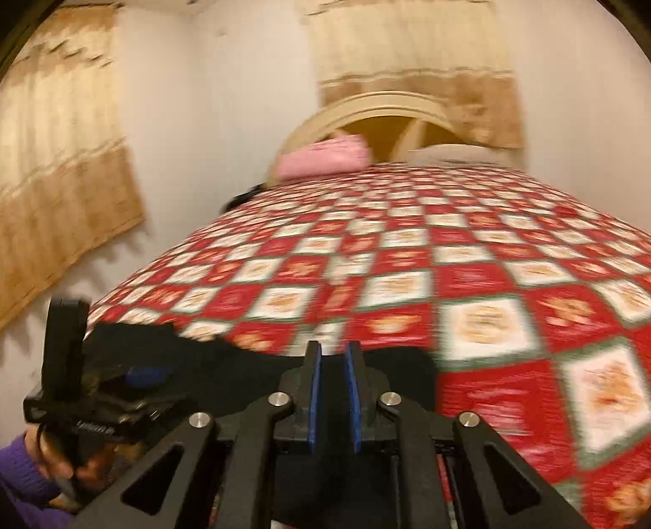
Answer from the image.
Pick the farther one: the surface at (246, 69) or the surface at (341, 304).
surface at (246, 69)
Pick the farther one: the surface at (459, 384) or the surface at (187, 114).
surface at (187, 114)
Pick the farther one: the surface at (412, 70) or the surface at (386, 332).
surface at (412, 70)
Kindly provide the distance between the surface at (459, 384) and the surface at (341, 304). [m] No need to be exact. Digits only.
0.2
